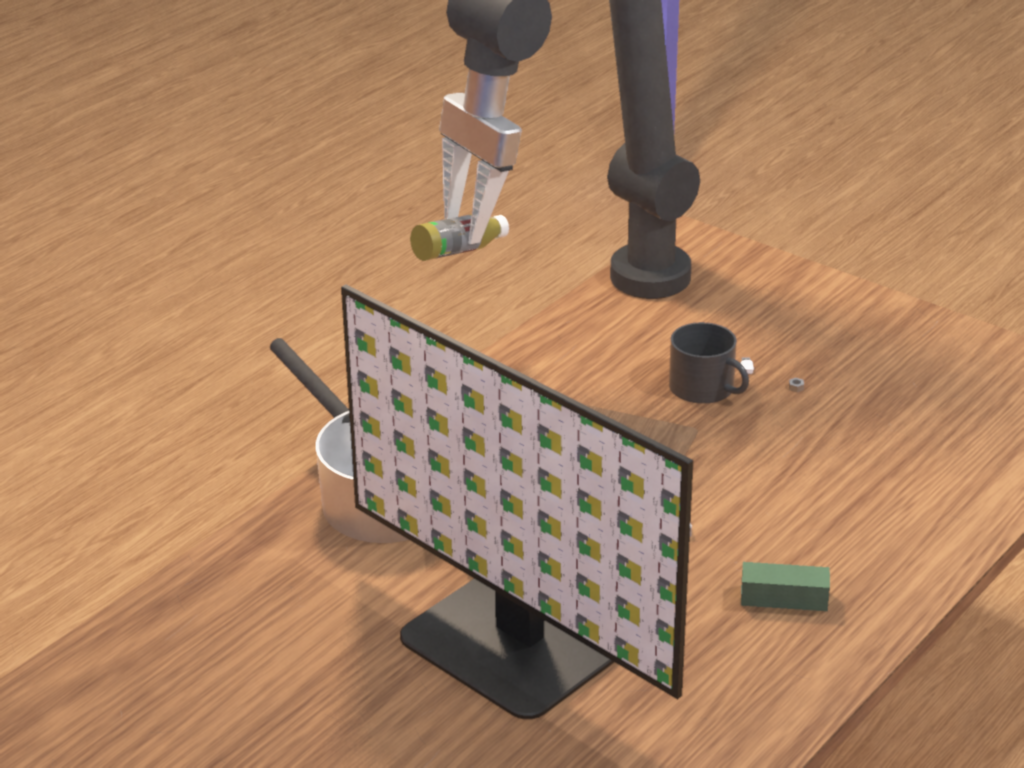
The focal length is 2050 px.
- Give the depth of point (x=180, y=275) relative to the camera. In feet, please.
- 14.3 feet.
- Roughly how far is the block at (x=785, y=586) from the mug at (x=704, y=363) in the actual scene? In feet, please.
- approx 1.4 feet
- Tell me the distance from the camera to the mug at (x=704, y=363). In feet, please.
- It's 9.1 feet away.
